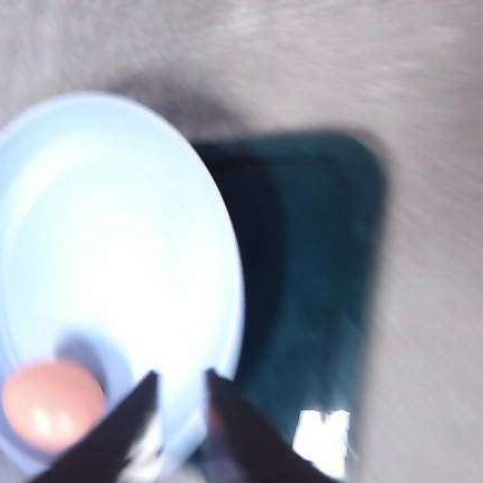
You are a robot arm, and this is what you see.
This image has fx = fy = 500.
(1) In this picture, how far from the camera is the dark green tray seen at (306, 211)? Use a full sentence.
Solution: Relative to the camera, the dark green tray seen at (306, 211) sits at a depth of 21.8 centimetres.
